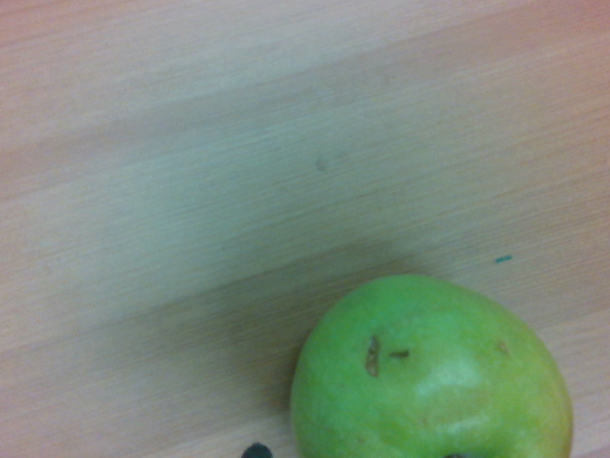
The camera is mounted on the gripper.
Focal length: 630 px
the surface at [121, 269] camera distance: 17.8 centimetres
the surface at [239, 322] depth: 18.1 centimetres
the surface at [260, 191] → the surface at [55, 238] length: 5.8 centimetres
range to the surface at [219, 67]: 18.2 centimetres
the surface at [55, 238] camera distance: 17.6 centimetres
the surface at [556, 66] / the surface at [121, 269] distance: 14.1 centimetres
